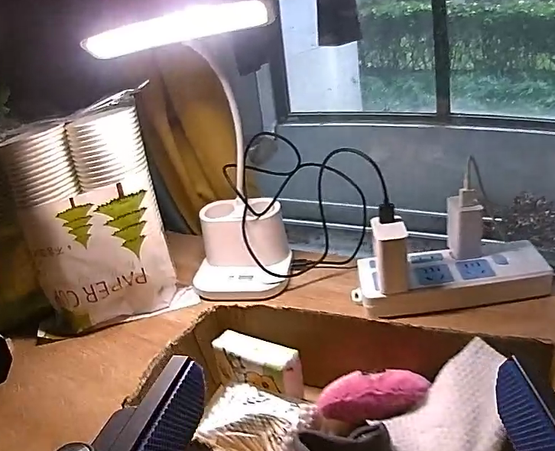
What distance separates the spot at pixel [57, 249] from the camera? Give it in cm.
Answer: ~42.0 centimeters
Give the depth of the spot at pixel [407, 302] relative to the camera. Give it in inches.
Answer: ~16.3 inches
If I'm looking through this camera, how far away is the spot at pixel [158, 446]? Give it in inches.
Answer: ~3.5 inches
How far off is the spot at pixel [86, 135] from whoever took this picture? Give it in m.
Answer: ~0.406 meters
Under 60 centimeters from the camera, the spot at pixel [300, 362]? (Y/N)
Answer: Y
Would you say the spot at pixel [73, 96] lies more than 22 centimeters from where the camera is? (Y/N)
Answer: Y
